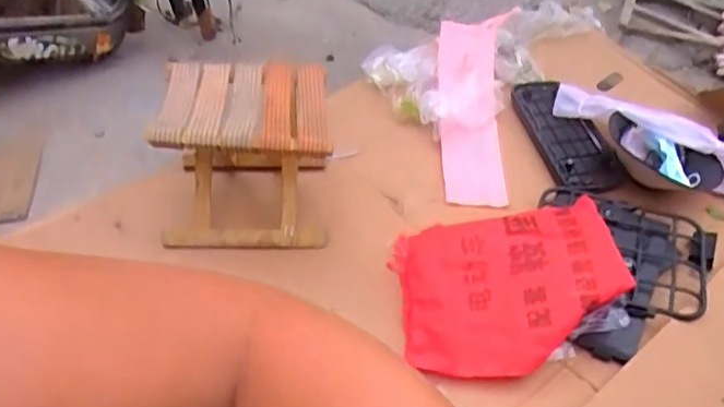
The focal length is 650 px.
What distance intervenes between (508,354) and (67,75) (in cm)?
109.5

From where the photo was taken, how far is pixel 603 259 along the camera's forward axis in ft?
3.376

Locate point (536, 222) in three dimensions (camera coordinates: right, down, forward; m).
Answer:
(0.298, 0.032, 1.095)

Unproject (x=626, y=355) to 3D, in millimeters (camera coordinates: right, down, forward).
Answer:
(419, 240, 1013)

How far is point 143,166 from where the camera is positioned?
4.426 feet

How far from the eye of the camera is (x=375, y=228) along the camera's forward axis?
126.5 centimetres

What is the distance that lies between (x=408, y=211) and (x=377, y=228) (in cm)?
7.2

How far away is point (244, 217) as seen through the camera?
4.576 feet

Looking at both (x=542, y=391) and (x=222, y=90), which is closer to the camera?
(x=542, y=391)

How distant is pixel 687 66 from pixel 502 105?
0.765 m

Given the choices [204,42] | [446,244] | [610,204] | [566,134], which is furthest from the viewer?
[204,42]

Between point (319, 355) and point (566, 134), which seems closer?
point (319, 355)

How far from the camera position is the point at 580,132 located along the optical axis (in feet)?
4.660

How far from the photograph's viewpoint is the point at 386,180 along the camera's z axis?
1.302 meters

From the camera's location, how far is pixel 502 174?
1.271m

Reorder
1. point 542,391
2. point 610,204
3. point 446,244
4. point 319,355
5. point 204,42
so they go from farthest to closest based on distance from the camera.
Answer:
point 204,42 → point 610,204 → point 446,244 → point 542,391 → point 319,355

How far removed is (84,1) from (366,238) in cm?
89.5

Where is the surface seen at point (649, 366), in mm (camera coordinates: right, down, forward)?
(444, 251, 988)

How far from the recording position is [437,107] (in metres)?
1.405

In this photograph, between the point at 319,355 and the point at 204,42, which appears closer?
the point at 319,355

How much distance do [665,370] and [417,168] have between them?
0.591 meters

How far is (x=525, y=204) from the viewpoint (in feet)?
4.097

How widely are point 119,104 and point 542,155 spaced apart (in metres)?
0.861
